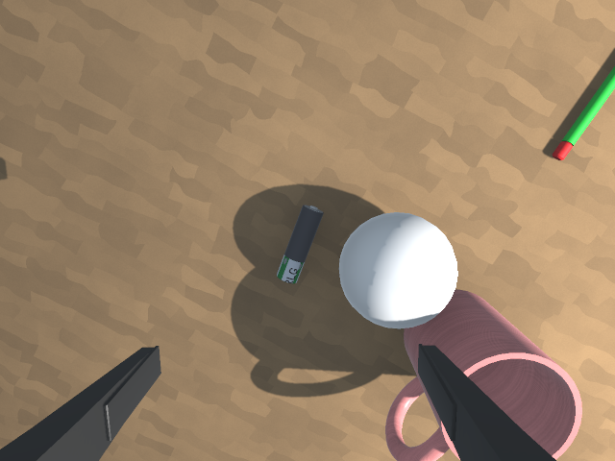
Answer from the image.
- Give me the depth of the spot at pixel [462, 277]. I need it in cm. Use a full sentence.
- From the lens, the spot at pixel [462, 277] is about 26.4 cm away.
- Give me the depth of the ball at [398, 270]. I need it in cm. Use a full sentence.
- From the lens, the ball at [398, 270] is about 19.8 cm away.
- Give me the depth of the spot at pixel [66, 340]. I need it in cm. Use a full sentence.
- From the lens, the spot at pixel [66, 340] is about 28.2 cm away.
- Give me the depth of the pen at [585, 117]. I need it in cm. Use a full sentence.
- From the lens, the pen at [585, 117] is about 23.7 cm away.
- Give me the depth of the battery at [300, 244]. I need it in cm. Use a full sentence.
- From the lens, the battery at [300, 244] is about 24.9 cm away.
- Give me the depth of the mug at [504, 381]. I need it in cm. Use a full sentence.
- From the lens, the mug at [504, 381] is about 24.7 cm away.
